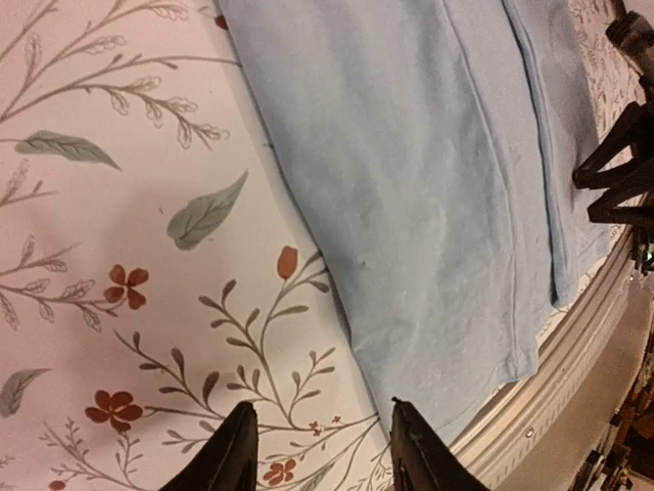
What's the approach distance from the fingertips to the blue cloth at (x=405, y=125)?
roughly 0.079 m

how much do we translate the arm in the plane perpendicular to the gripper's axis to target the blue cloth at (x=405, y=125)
0.032 m right, then 0.072 m up

